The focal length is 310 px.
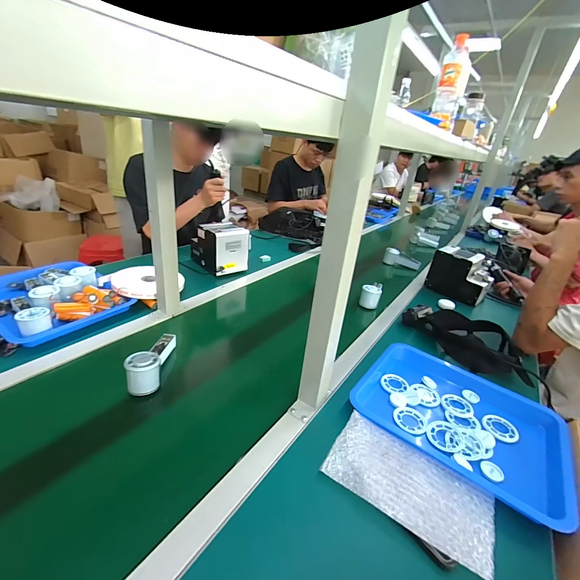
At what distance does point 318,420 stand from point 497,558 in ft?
0.900

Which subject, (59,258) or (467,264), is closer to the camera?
(467,264)

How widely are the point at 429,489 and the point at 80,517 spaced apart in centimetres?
47.5

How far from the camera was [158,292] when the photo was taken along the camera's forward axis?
2.461ft

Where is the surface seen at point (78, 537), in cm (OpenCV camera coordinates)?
(-27.6, 32.4, 40.0)

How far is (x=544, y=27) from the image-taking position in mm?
1396

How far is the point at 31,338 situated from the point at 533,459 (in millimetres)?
944

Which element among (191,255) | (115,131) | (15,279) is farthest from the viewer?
(115,131)

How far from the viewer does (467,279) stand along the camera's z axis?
995mm

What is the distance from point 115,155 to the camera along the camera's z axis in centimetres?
146.2

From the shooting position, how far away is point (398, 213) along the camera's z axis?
6.874 ft

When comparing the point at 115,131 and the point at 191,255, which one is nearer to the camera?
the point at 191,255

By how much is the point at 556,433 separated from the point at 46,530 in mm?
774

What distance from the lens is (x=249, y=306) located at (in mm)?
1085

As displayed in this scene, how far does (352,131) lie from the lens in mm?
365

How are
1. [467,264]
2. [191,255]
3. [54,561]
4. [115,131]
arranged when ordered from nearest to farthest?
[54,561]
[467,264]
[191,255]
[115,131]

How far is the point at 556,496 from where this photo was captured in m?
0.432

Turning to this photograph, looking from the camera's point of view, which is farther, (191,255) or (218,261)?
(191,255)

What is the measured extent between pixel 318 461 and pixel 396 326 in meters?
0.465

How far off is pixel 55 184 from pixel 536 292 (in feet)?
9.368

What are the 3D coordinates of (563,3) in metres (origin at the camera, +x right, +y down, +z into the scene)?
(1.137, -1.189, 1.270)

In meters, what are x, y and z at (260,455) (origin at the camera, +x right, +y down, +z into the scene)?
(-0.046, 0.253, 0.466)

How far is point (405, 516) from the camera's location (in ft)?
1.287
